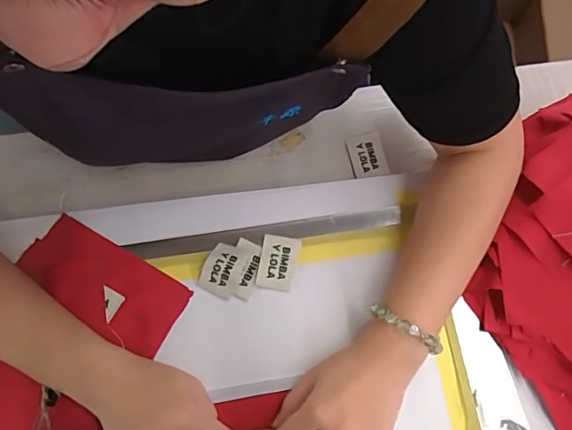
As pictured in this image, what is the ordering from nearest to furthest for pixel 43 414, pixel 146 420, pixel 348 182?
1. pixel 146 420
2. pixel 43 414
3. pixel 348 182

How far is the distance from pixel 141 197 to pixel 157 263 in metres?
0.084

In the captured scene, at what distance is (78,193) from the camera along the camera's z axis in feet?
1.562

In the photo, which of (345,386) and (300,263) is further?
(300,263)

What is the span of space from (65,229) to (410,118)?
335 mm

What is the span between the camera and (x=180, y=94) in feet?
0.952

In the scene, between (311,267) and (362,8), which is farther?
(311,267)

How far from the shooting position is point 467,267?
1.259ft

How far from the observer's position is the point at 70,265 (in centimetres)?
42.2

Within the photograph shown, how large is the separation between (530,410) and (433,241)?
0.174 meters

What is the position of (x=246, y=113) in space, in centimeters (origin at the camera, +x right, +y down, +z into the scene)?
(-3.0, -7.8, 35.2)

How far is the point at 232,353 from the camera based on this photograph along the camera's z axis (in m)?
0.411

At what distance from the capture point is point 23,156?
1.562 ft

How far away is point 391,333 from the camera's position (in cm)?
36.5

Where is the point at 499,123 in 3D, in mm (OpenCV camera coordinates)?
(174, -74, 373)

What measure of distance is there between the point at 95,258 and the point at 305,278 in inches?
7.66

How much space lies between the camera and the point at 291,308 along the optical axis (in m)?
0.416

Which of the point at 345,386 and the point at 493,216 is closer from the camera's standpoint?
the point at 345,386

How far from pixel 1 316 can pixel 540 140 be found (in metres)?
0.479

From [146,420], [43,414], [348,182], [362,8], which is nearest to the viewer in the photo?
[362,8]

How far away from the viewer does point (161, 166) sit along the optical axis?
1.568 feet

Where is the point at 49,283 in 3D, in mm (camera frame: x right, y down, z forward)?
(-214, 62, 414)

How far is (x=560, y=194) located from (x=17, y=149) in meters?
0.521
